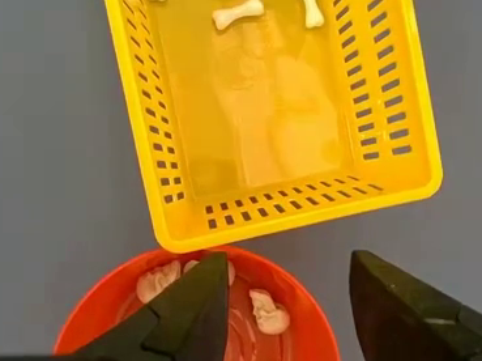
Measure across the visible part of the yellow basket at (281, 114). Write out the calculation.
Real size ≈ 11.3 cm
Edge pixels: (129, 113), (421, 53)
Size in the image = √((421 − 129)² + (113 − 53)²) = 298 px
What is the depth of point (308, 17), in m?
0.209
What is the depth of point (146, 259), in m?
0.178
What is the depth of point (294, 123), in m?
0.213
